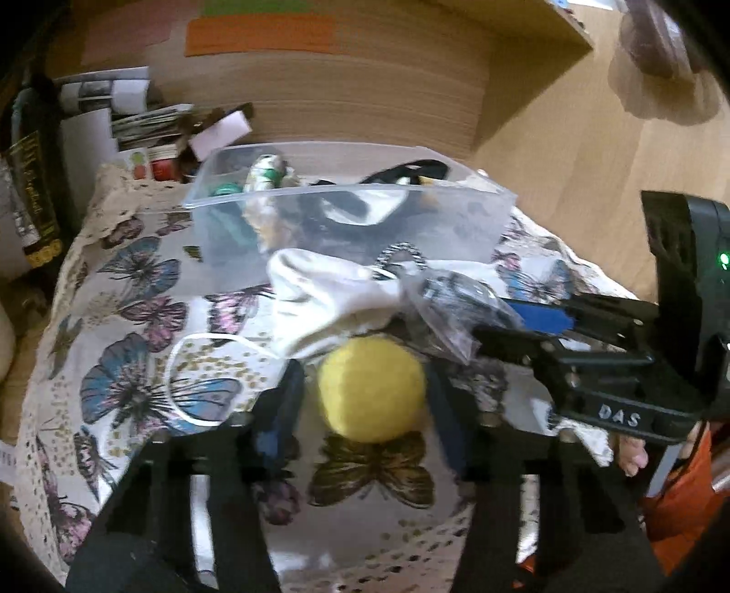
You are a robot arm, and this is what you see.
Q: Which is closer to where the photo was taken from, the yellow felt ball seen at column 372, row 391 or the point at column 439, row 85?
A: The yellow felt ball seen at column 372, row 391.
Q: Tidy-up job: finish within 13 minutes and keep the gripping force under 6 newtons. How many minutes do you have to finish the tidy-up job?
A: I have 13 minutes to finish the job.
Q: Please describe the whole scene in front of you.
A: A table covered with a butterfly-patterned cloth stands against a wooden panel. A yellow ball, a white cloth item and a crumpled clear plastic bag lie on it in front of a clear plastic bin holding assorted items. A dark bottle and some papers are at the back left.
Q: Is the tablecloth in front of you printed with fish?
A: No, it's printed with butterflies.
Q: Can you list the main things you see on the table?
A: Yellow ball, white cloth, clear plastic bag, plastic bin, white loop
